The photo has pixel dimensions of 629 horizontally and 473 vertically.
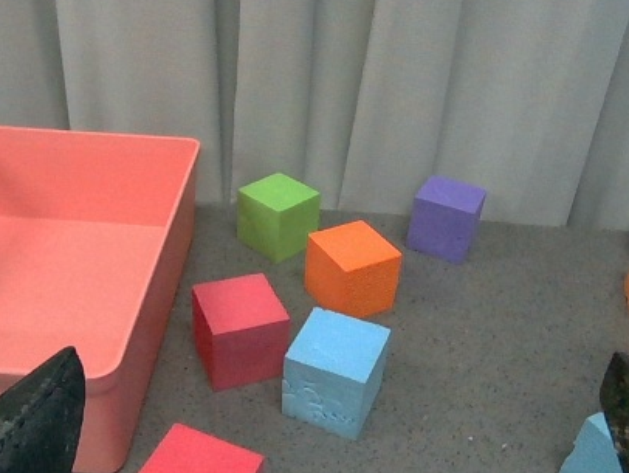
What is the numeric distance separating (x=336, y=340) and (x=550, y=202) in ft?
1.302

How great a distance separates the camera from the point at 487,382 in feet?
1.657

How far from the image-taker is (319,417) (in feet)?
1.450

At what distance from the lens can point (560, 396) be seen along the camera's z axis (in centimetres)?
49.8

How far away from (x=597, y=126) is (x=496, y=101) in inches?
4.93

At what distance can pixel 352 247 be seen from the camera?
55.1cm

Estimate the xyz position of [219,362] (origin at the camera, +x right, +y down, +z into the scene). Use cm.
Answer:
(-7.1, 9.3, 45.2)

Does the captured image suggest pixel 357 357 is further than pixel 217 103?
No

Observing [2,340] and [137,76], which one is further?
[137,76]

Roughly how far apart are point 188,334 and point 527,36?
0.439m

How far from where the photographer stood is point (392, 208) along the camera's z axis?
0.732m

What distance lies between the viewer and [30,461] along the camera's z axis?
0.078 metres

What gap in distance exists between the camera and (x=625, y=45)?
0.657 metres

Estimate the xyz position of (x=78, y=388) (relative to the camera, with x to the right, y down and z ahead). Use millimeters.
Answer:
(-38, 24, 95)

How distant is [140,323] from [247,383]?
4.71 inches

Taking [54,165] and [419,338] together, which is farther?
[54,165]

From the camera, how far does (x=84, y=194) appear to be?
0.641 metres

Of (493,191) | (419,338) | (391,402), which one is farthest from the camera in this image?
(493,191)

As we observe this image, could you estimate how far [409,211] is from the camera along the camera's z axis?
28.83 inches

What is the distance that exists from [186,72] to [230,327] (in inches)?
12.79

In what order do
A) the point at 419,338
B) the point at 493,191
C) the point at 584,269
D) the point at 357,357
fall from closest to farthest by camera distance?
1. the point at 357,357
2. the point at 419,338
3. the point at 584,269
4. the point at 493,191

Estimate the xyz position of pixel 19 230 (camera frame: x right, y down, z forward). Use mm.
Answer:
(-310, -7, 632)

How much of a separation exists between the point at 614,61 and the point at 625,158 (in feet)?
0.400
